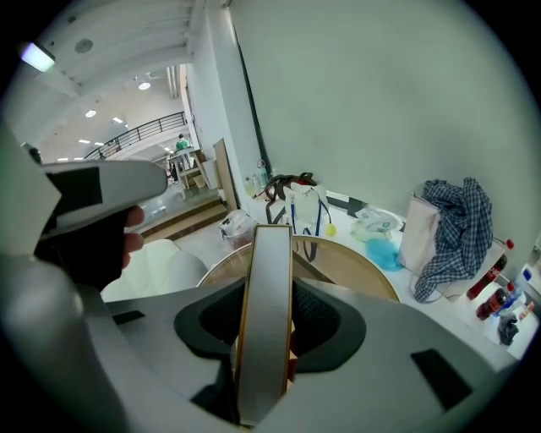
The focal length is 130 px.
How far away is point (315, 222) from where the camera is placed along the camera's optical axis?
0.60 metres

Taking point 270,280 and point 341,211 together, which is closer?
point 270,280

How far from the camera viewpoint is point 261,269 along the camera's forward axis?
0.10m

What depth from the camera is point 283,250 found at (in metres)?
0.10

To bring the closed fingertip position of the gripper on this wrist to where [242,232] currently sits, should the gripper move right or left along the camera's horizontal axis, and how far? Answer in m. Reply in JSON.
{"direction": "left", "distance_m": 0.191}

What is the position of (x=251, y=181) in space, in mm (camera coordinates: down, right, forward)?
(-314, -155, 1156)

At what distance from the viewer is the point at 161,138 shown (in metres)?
4.45

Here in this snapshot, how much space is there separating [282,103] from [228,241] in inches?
42.47

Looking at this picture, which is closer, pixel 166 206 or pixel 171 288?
pixel 171 288

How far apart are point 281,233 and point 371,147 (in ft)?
1.89

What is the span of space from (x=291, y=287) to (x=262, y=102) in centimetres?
122.5

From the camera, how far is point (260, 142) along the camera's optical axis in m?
1.12

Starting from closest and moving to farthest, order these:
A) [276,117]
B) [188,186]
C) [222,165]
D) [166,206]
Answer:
[276,117] < [222,165] < [166,206] < [188,186]

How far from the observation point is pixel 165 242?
0.60 metres

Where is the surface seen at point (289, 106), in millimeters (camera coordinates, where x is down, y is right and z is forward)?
(-688, 135, 654)

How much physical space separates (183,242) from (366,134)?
1937mm

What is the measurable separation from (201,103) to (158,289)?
7.854 ft

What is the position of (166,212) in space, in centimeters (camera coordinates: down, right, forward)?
(-4.0, -168.8, 179.9)

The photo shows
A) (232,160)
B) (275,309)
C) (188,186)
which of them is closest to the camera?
(275,309)

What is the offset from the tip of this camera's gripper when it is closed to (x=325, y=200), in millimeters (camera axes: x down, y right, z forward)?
(-122, 285, 474)

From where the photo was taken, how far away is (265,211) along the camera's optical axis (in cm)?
94.6

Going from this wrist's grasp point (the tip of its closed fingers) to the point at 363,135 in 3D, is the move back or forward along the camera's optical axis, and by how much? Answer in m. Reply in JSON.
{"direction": "forward", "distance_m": 0.296}

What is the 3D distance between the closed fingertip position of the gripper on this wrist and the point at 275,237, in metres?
0.04

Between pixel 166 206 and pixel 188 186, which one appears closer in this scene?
pixel 166 206

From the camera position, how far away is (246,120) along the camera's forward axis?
3.254 ft

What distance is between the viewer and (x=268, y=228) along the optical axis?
0.11 metres

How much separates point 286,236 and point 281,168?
1.03 metres
